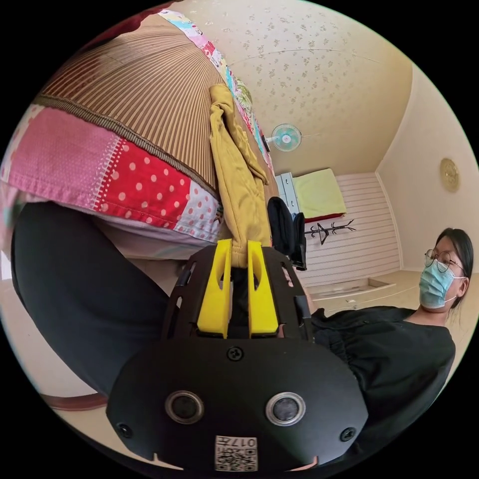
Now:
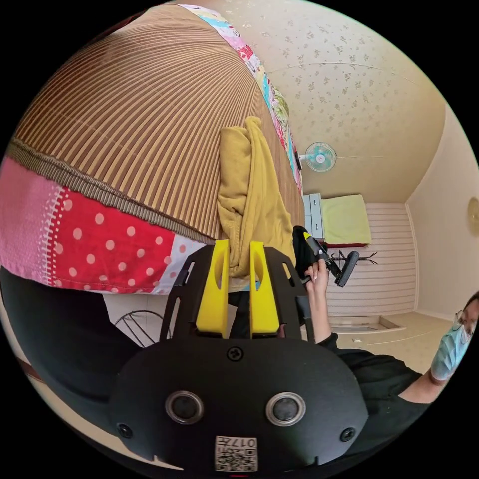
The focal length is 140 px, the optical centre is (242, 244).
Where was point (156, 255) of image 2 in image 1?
[180, 192]
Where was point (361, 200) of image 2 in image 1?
[331, 174]
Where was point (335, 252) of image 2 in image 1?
[314, 225]
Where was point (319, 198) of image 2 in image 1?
[290, 177]
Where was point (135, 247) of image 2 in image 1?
[168, 183]
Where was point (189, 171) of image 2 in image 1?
[193, 143]
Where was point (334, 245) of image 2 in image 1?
[311, 218]
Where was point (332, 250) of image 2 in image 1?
[310, 224]
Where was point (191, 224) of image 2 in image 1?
[200, 175]
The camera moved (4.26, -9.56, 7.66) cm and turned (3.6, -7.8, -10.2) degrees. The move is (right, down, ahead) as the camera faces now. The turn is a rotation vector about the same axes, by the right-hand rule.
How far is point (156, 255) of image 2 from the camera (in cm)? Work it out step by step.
In image 1: (180, 192)
Lens distortion: too large to triangulate
Depth by eye: about 14.0 cm
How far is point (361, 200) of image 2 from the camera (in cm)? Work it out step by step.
In image 1: (331, 174)
Lens distortion: too large to triangulate
Depth by eye: about 218.3 cm
